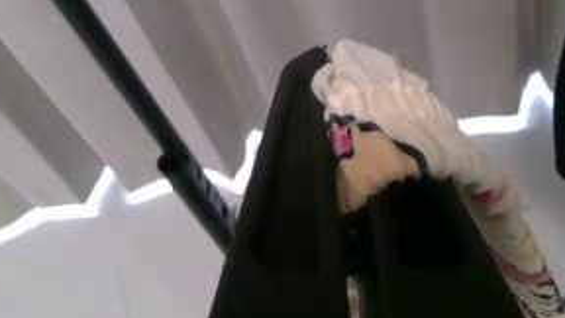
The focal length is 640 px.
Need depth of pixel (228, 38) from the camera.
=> Roughly 45.6 in
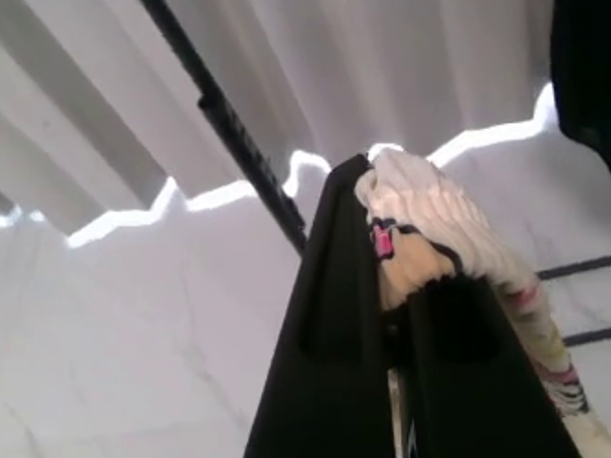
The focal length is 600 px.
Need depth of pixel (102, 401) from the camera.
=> Roughly 53.4 in
